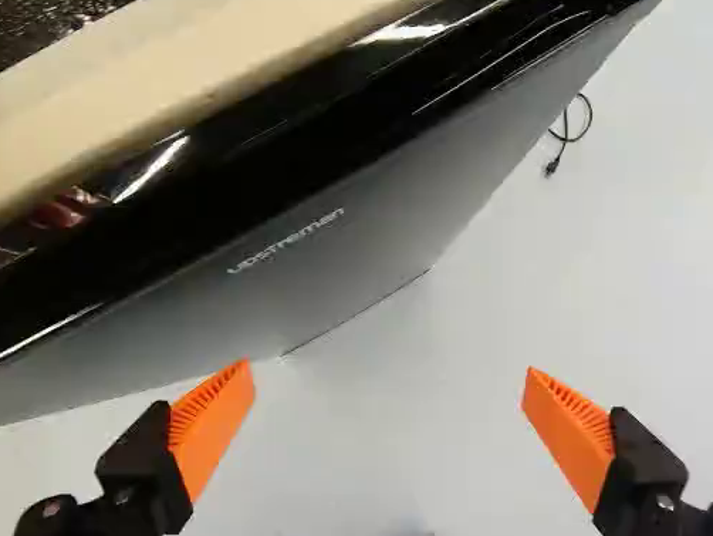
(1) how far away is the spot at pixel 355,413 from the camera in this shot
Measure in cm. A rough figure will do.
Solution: approximately 87 cm
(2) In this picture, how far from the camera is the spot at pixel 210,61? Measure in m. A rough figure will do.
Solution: approximately 0.15 m
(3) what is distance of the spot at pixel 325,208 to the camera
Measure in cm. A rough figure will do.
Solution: approximately 18 cm
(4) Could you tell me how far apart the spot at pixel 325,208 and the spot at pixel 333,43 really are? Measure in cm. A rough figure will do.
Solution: approximately 7 cm
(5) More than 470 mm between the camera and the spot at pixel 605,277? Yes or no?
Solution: yes
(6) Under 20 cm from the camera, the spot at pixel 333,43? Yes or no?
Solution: yes
